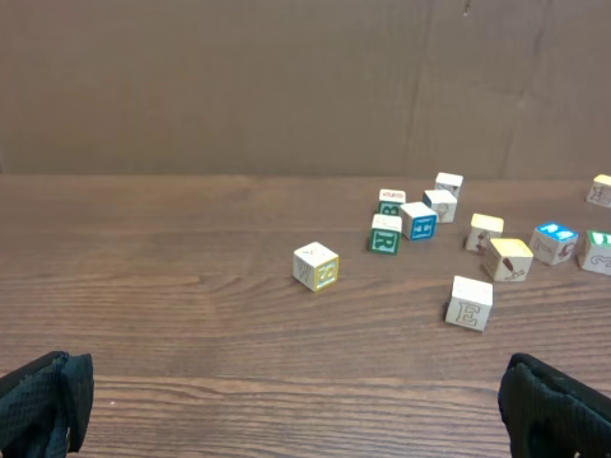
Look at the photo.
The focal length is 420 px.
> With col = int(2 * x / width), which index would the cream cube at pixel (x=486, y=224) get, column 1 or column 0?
column 1
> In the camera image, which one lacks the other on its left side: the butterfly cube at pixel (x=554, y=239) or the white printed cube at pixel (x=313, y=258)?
the white printed cube
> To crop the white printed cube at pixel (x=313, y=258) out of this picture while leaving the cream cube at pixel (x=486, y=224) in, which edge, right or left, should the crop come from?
left
